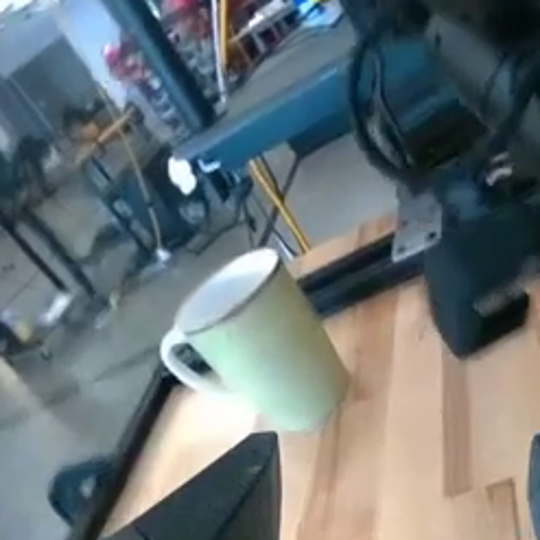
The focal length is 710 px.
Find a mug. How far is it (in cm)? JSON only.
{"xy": [245, 315], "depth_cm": 49.2}
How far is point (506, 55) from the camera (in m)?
0.267
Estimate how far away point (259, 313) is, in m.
0.496
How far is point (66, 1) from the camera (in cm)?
384.5
